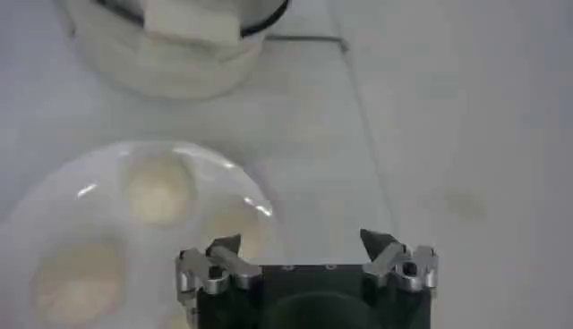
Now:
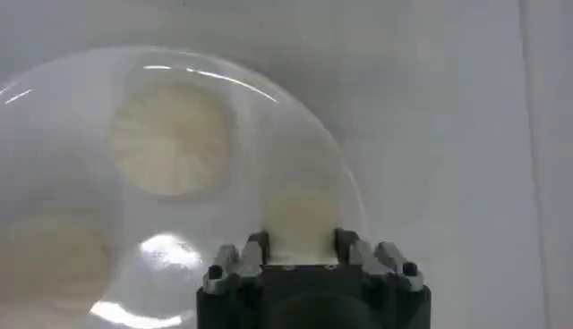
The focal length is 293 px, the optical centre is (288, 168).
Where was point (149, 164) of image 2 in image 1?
[142, 207]
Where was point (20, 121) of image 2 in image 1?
[69, 188]
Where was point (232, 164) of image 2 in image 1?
[193, 203]
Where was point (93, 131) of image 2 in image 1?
[109, 191]
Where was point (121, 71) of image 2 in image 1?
[126, 156]
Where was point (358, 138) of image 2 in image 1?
[268, 180]
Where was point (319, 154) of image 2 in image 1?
[244, 190]
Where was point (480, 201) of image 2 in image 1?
[350, 210]
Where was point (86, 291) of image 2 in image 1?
[106, 291]
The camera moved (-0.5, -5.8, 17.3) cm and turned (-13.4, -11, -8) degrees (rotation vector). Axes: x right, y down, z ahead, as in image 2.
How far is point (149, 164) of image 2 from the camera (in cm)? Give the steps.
In image 1: (142, 207)
Lens distortion: small
With the camera's turn undone = (142, 207) rotated by (13.4, 11, 8) degrees = (207, 122)
Shift in x = 207 - 149 = 58 px
Pixels from centre = 207 - 288 = -81 px
Depth = (focal length * move right - pixels from centre * move ahead) / shift = (293 * (-0.5) - (-81) * 17.3) / 58 = (-146.5 - (-1401.3)) / 58 = 1254.8 / 58 = 21.6 cm
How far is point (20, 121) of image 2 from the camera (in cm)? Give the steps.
In image 1: (69, 188)
Lens distortion: small
With the camera's turn undone = (69, 188) rotated by (13.4, 11, 8) degrees = (147, 96)
Shift in x = 147 - 20 = 127 px
Pixels from centre = 147 - 288 = -141 px
Depth = (focal length * move right - pixels from centre * move ahead) / shift = (293 * (-0.5) - (-141) * 17.3) / 127 = (-146.5 - (-2439.3)) / 127 = 2292.8 / 127 = 18.1 cm
